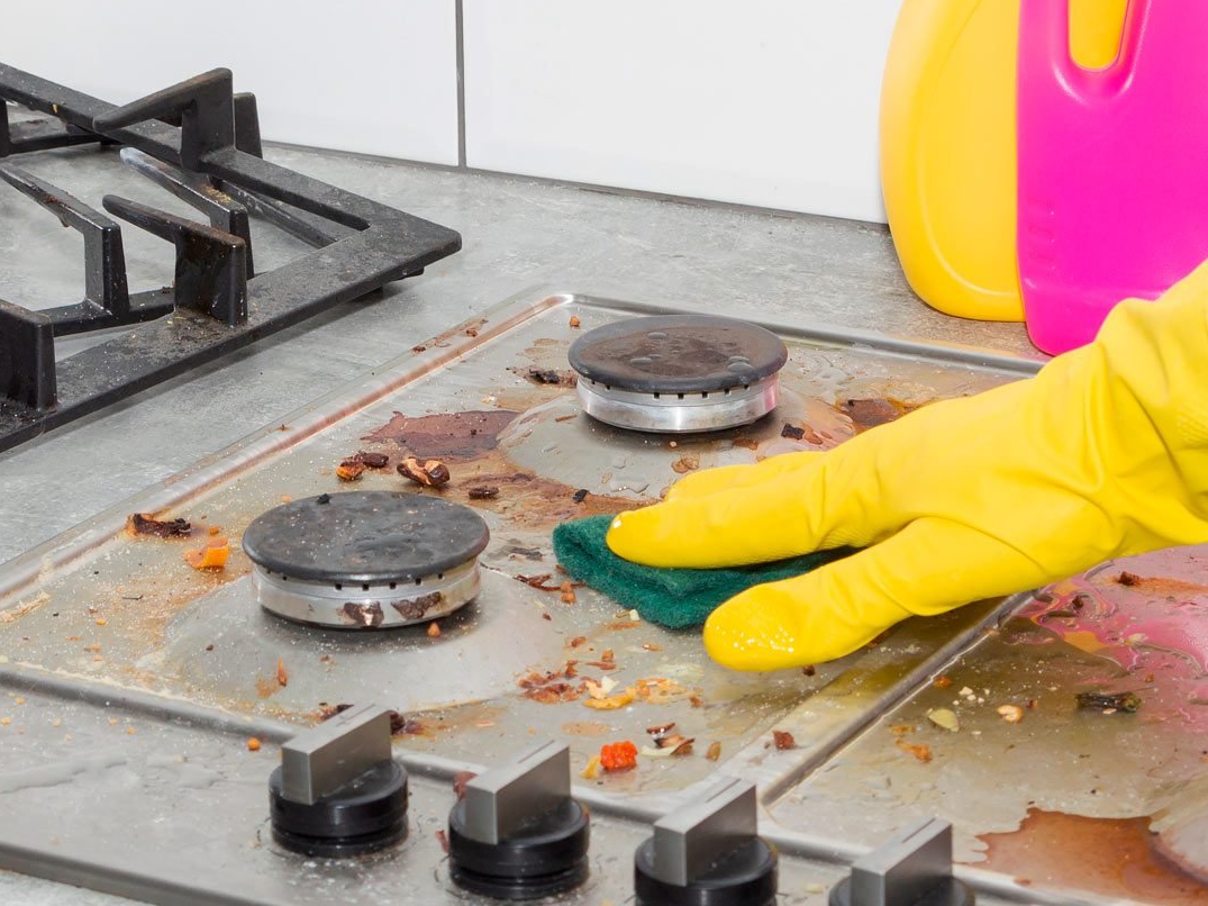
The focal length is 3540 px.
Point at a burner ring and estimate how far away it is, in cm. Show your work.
Location: (366, 560)
Edge pixels: (253, 562), (486, 546)
Size in the image = sqrt((486 - 253)**2 + (562 - 546)**2) = 234 px
Actual size ~ 8.7 cm
Distance = focal length * actual size / size in the image = 3540 * 8.7 / 234 = 131.6 cm
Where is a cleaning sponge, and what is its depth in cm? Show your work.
Location: (663, 583)
Edge pixels: (559, 562), (844, 554)
Size in the image = sqrt((844 - 559)**2 + (562 - 554)**2) = 285 px
Actual size ~ 10.8 cm
Distance = focal length * actual size / size in the image = 3540 * 10.8 / 285 = 134.1 cm
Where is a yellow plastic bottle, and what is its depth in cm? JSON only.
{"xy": [981, 45], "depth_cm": 159.4}
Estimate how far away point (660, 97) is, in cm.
181.6
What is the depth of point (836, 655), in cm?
128.5
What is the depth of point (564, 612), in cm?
134.2
